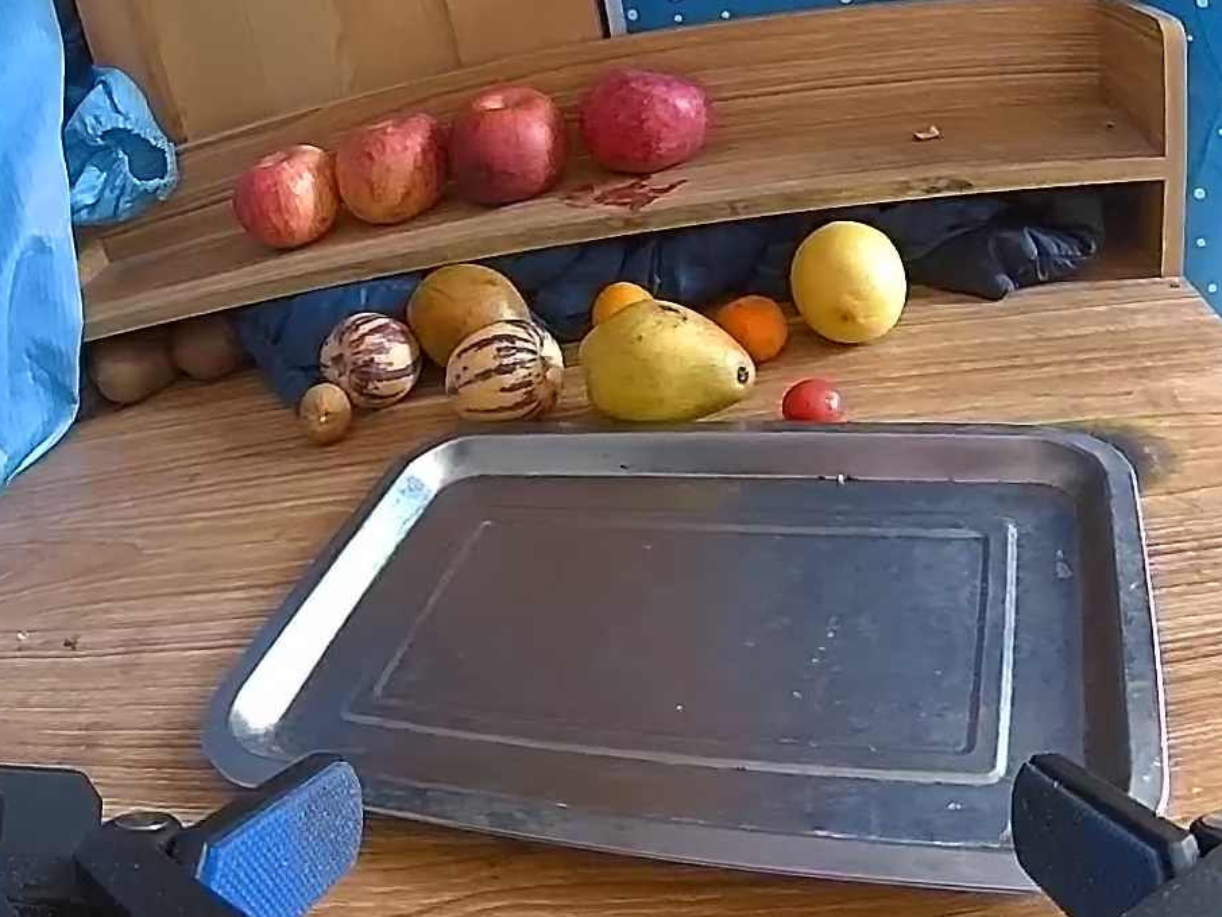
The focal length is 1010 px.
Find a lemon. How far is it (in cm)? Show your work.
Location: (850, 274)
Opposite edges: (792, 288), (905, 275)
Span in pixels = sqrt((905 - 792)**2 + (288 - 275)**2) = 114 px
Real span ~ 5.3 cm
Depth = focal length * real span / span in pixels = 1010 * 5.3 / 114 = 47.0 cm
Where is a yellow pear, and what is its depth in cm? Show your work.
Location: (656, 360)
Opposite edges: (579, 361), (751, 361)
Span in pixels = 751 - 579 = 172 px
Real span ~ 7.3 cm
Depth = focal length * real span / span in pixels = 1010 * 7.3 / 172 = 42.9 cm
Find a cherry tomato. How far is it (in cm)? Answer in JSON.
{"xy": [812, 402], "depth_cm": 41.4}
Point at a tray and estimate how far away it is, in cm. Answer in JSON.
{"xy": [776, 646], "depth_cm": 32.5}
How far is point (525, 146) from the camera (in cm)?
50.4
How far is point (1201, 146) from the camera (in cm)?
52.8
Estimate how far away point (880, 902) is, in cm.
24.2
